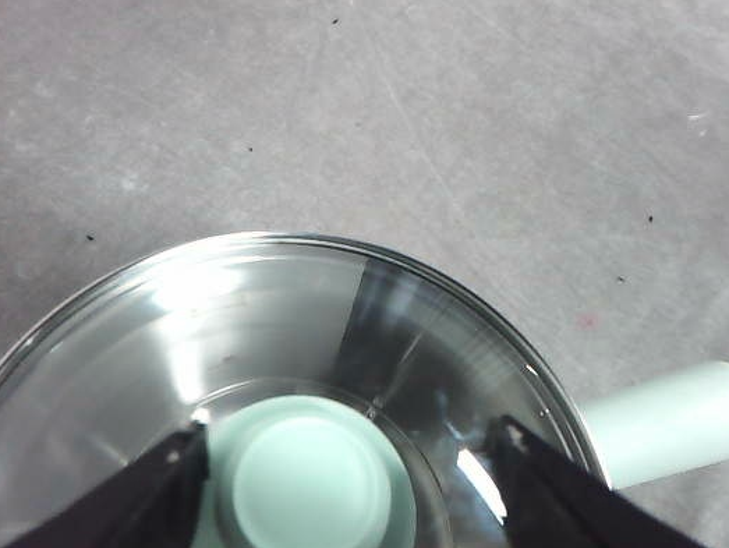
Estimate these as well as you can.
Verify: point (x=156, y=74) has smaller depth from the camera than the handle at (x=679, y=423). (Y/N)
N
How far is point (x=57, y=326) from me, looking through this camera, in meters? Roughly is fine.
I'd estimate 0.16 m.
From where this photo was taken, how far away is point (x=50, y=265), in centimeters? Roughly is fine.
I'd estimate 32 cm.
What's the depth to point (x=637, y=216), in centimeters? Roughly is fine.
The depth is 39 cm.
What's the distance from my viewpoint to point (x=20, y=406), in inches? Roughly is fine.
The depth is 6 in.
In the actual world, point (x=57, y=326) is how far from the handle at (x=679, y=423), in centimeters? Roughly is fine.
Roughly 18 cm.
